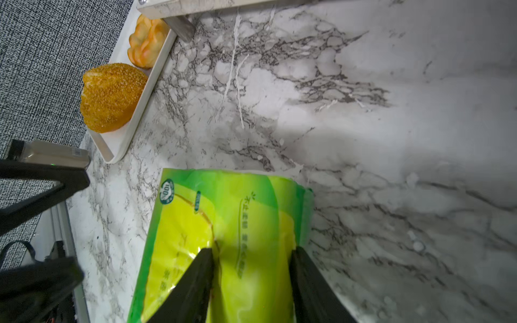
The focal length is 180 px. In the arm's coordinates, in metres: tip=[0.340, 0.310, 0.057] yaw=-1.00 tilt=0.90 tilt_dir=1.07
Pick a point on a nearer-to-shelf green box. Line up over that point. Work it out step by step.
Nearer-to-shelf green box: at (223, 218)
Spot straight below the gripper: (252, 259)
Error right in the picture ≈ -0.006 m
Error up in the picture ≈ 0.019 m
Picture right, in the arm's axes = (cos(yaw), sin(yaw)) = (cos(-1.00), sin(-1.00)) = (0.540, -0.841)
Picture up, in the arm's axes = (-sin(yaw), cos(yaw)) = (0.841, 0.540)
Move = error right × picture right + error up × picture up = -0.006 × (0.540, -0.841) + 0.019 × (0.841, 0.540) = (0.013, 0.015) m
New position = tip + move = (0.340, 0.310) + (0.013, 0.015) = (0.353, 0.325) m
Distance to move = √(0.013² + 0.015²) = 0.01985 m
Lined up already (within 0.02 m)? 0.01985 < 0.02, so yes
